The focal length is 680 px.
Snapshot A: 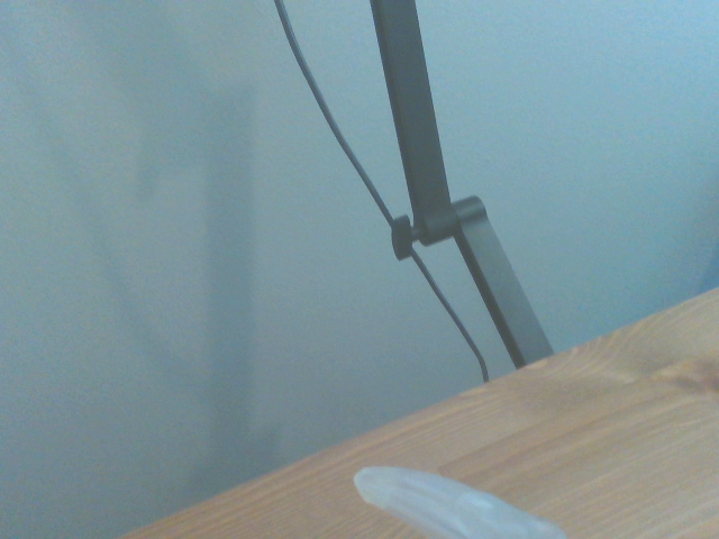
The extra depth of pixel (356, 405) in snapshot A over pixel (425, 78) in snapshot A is 39.2 cm.
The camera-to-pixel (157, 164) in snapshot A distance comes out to 65.5 cm.
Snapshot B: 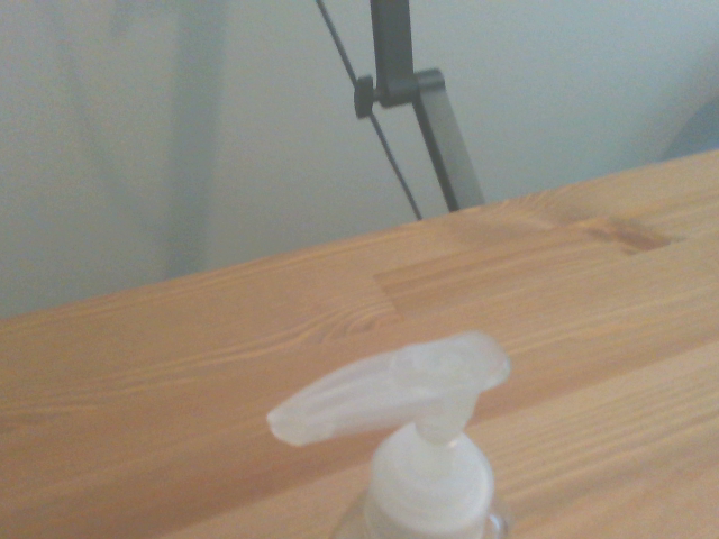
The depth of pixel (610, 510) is 30.6 cm.
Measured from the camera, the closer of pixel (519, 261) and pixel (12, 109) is pixel (519, 261).
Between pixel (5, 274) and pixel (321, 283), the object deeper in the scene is pixel (5, 274).
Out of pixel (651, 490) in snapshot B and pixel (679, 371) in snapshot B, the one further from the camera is pixel (679, 371) in snapshot B.
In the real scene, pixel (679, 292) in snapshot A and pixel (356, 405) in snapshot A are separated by 59.3 cm, point to point.
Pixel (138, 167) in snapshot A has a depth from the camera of 64.9 cm.
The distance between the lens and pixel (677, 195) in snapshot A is 102.1 cm.
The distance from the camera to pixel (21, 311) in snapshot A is 66.9 cm.
